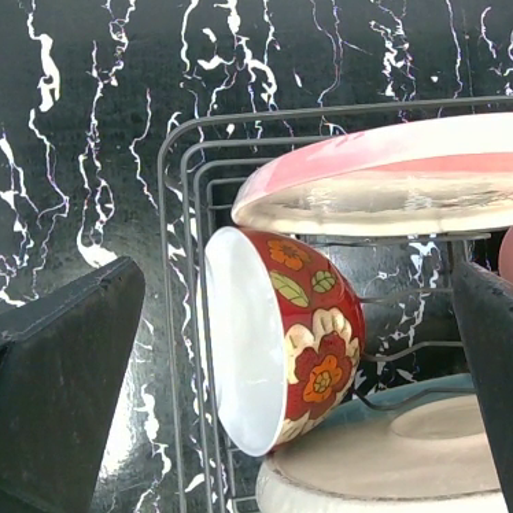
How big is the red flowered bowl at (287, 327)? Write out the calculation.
True size ≈ 9.3 cm
Edge pixels: (277, 235), (297, 435)
Apparent size = √((297 - 277)² + (435 - 235)²) = 201 px
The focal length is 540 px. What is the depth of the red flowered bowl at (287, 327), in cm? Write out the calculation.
Depth = focal length · true size / apparent size = 540 · 9.3 / 201 = 25.0 cm
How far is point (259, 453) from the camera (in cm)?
25.0
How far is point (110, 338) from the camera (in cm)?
12.4
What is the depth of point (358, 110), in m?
0.38
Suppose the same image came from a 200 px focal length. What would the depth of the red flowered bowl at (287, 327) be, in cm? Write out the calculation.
Depth = focal length · true size / apparent size = 200 · 9.3 / 201 = 9.3 cm
